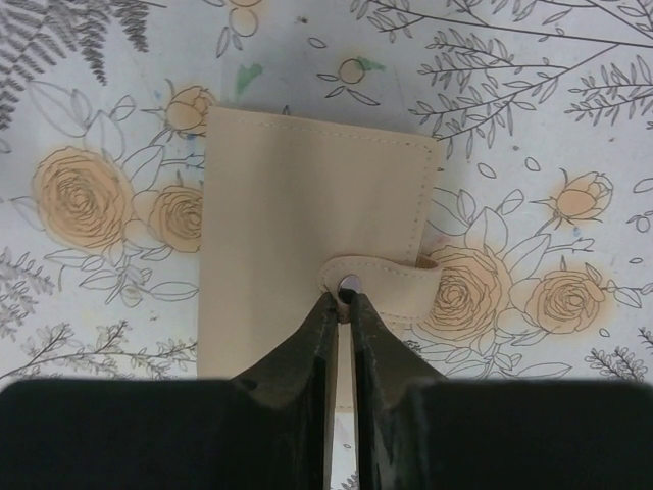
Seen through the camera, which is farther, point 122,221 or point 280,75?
point 122,221

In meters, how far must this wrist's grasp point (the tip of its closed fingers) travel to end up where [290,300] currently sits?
0.022

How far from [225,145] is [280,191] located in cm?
2.4

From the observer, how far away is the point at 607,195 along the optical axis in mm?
148

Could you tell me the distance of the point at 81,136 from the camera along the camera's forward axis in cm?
16.5

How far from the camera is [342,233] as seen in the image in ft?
0.491

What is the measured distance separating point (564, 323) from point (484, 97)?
0.293 feet

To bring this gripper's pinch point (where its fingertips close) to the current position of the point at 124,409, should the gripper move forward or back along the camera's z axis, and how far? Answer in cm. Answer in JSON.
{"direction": "back", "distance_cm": 11.6}

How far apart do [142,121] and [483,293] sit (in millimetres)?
139

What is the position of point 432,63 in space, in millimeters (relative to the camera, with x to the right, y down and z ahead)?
(35, -59, 143)

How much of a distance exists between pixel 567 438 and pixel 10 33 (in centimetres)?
19.9

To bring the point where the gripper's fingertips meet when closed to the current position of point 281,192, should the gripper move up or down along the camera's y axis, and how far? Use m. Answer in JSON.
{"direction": "up", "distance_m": 0.038}

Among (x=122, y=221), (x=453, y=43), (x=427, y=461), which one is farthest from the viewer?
(x=122, y=221)

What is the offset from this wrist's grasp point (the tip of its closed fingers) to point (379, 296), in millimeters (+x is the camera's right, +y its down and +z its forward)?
(12, -2, 6)

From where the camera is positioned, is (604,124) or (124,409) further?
(604,124)

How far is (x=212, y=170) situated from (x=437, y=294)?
0.093 metres

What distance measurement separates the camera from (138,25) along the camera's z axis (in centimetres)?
15.1

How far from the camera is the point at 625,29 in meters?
0.133

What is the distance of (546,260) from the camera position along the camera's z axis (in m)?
0.157

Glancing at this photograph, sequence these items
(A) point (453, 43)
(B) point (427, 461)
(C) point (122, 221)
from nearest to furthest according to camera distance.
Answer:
(B) point (427, 461)
(A) point (453, 43)
(C) point (122, 221)

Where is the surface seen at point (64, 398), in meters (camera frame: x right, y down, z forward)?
(-0.020, 0.012, 0.034)

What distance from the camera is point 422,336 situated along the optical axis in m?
0.171

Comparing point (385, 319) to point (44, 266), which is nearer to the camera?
point (385, 319)

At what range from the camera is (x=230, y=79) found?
0.500 ft

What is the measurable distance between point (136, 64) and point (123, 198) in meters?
0.048

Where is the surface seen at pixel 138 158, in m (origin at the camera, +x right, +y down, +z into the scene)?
(-0.069, -0.031, 0.164)

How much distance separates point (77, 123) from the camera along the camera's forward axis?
16.3 centimetres
